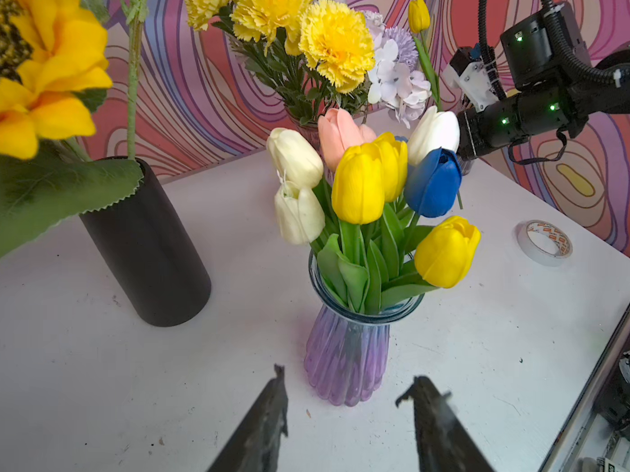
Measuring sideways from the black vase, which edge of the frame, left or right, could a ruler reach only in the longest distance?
right

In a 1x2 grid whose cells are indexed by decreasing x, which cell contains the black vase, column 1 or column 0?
column 1

